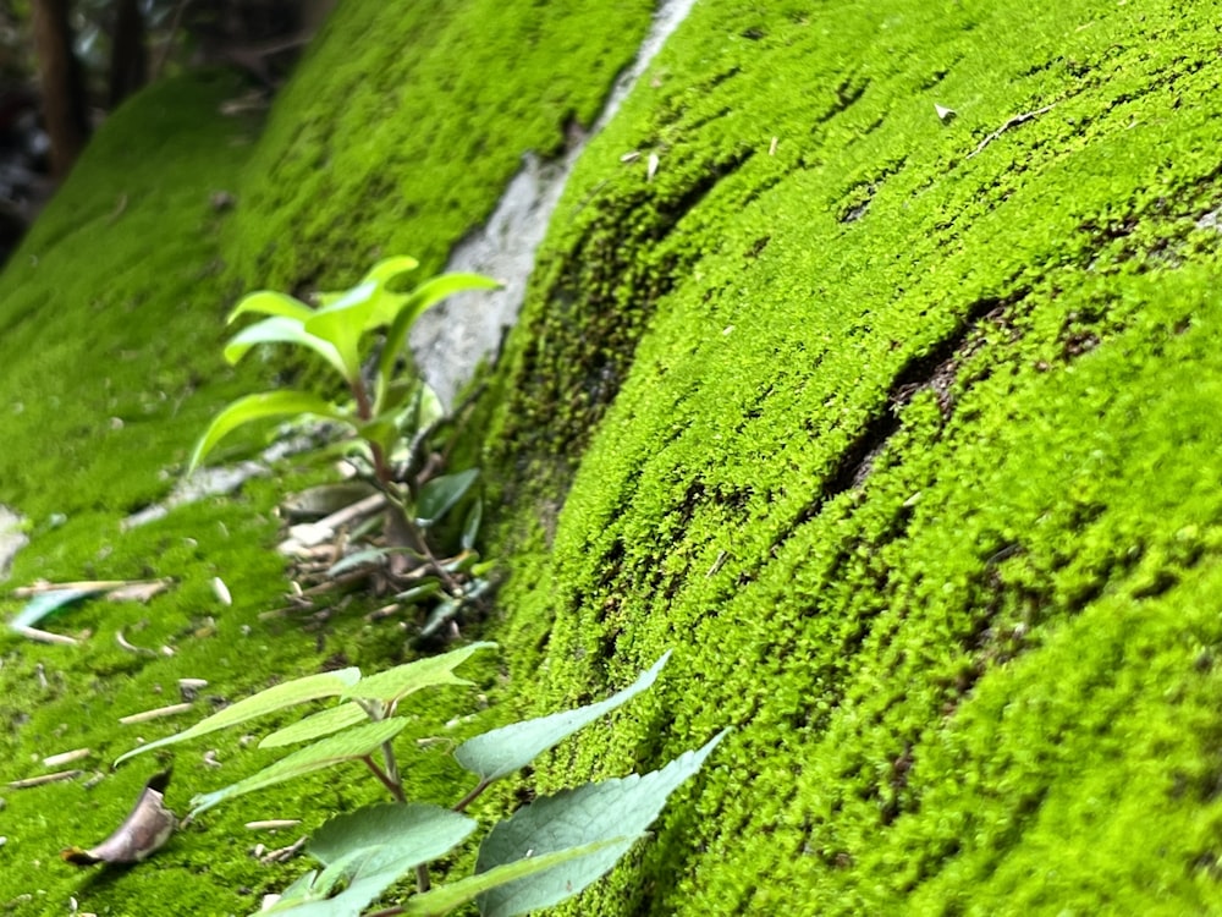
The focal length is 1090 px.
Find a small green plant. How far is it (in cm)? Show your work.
Position in the image: (372, 418)
Edge pixels: (317, 297), (456, 613)
Apparent span = √((456 - 317)² + (613 - 297)²) = 345 px
Actual span ≈ 9.9 cm
Depth = focal length · actual span / apparent span = 1090 · 9.9 / 345 = 31.3 cm
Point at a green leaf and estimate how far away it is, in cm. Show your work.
Position in the image: (262, 704)
Edge pixels: (115, 763), (359, 670)
Apparent span = √((359 - 115)² + (763 - 670)²) = 261 px
Actual span ≈ 4.2 cm
Depth = focal length · actual span / apparent span = 1090 · 4.2 / 261 = 17.5 cm
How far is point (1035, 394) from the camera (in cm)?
16.7
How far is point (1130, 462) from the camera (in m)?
0.15
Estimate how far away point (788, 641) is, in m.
0.18
